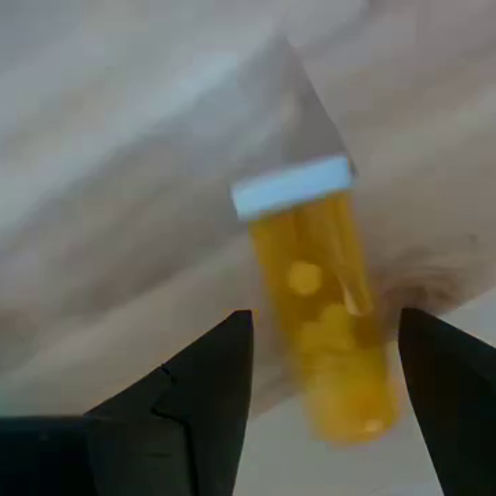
In the eye-in-hand camera, how far vertically is the white cap from the gripper's approach line in centimetres?
Answer:
Move 3.4 cm up.
What is the remaining forward travel for the fingers to reach the white cap in centimetres?
Answer:
Around 0.7 cm to go.
how far r the fingers from the small orange medicine bottle
(in centimetres)
Answer:
About 0.4 cm.
